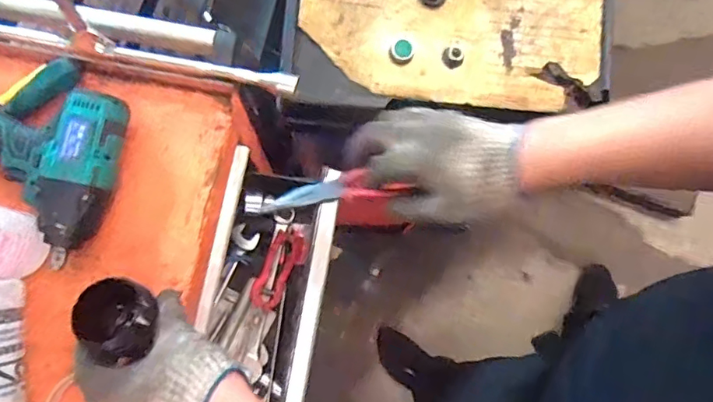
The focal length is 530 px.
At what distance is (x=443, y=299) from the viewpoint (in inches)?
63.20

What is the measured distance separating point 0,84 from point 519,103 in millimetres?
635

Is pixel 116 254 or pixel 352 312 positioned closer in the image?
pixel 116 254

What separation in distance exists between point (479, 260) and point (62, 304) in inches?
51.18

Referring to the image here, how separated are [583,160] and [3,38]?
64.1 centimetres

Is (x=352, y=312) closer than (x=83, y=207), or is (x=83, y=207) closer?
(x=83, y=207)

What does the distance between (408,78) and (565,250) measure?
115.9cm

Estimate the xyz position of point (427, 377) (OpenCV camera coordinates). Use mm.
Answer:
(197, 487, 1460)

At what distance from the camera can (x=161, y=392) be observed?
0.457 m

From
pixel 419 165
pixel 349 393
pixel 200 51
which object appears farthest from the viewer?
pixel 349 393

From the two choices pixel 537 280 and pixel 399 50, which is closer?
pixel 399 50

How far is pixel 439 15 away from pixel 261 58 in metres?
0.671

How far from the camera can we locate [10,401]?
49.6 cm

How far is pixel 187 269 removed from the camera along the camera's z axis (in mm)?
573

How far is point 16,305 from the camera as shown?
0.508 meters

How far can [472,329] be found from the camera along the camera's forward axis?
62.87 inches

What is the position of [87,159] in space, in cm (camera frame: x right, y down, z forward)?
(-26.4, -4.1, 51.9)

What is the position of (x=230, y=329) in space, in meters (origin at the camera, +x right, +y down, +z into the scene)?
(-0.187, 0.192, 0.788)

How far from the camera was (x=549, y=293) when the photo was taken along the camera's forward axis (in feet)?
5.112

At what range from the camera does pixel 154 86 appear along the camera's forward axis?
1.990 feet

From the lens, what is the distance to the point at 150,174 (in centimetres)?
60.1

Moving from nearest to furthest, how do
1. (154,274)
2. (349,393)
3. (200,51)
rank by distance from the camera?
(154,274) → (200,51) → (349,393)

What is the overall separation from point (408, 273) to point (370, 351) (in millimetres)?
263
